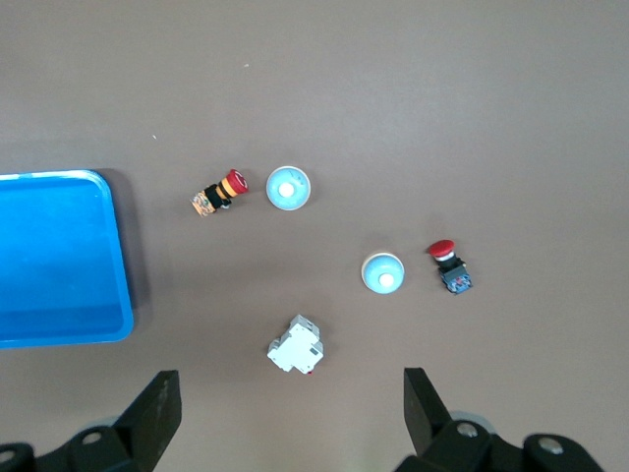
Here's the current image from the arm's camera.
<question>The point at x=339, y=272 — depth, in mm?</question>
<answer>588 mm</answer>
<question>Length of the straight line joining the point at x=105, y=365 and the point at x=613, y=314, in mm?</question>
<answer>828 mm</answer>
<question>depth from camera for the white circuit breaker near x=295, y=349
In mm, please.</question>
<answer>579 mm</answer>
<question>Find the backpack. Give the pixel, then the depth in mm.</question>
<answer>not in the image</answer>
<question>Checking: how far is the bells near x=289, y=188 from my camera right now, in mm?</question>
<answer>525 mm</answer>
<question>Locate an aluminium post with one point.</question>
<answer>can't see any aluminium post</answer>
